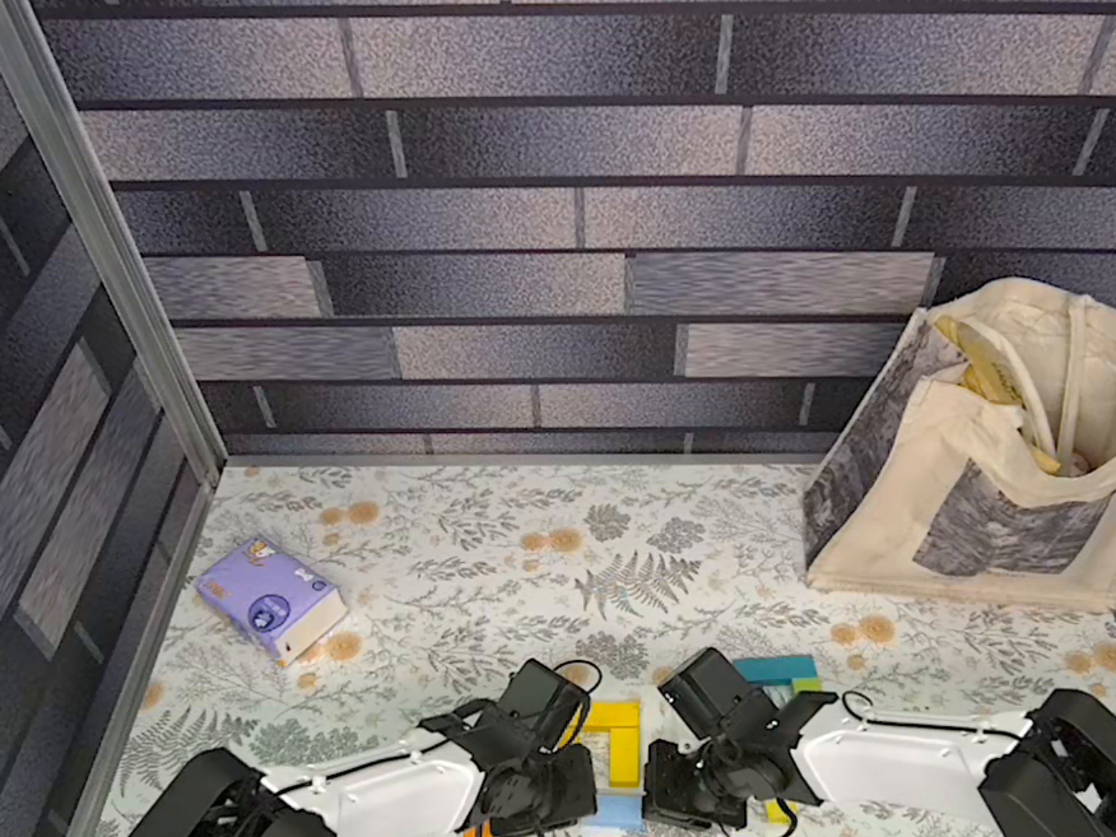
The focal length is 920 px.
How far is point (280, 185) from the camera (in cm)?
97.2
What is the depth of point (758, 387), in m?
1.197
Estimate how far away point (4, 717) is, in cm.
85.3
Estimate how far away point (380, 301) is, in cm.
108.4
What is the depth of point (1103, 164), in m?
0.964
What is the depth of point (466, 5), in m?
0.844
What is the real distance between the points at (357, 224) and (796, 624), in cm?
66.7
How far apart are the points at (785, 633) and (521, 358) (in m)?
0.468
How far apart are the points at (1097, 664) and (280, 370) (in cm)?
103.5
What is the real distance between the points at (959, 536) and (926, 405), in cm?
15.5
